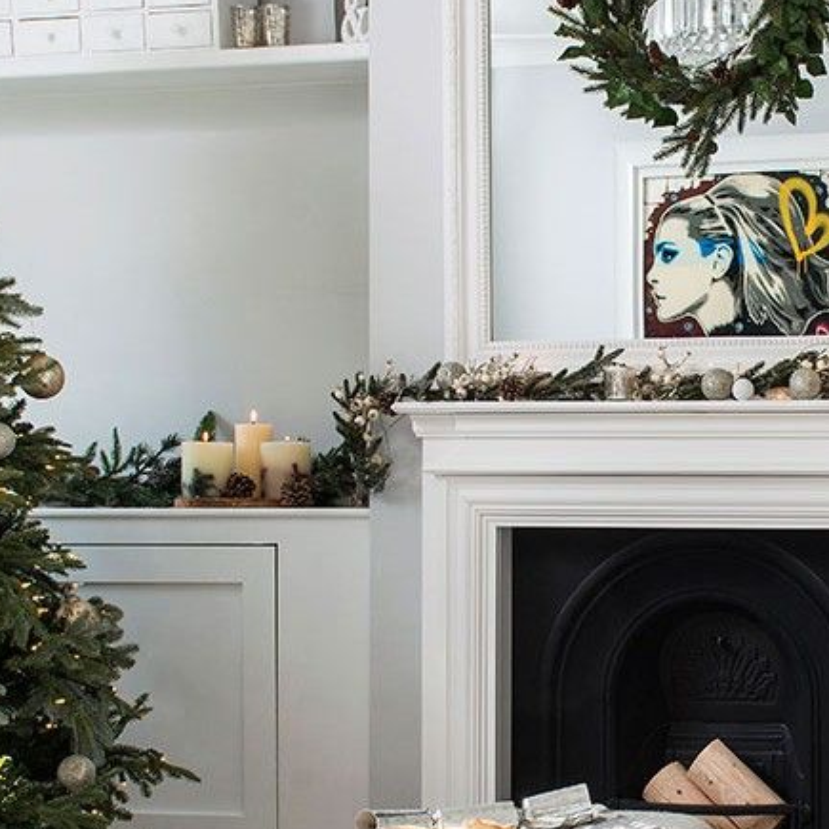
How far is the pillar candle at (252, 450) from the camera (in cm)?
399.4
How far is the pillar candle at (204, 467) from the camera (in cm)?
397.3
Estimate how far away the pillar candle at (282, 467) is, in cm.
397.3
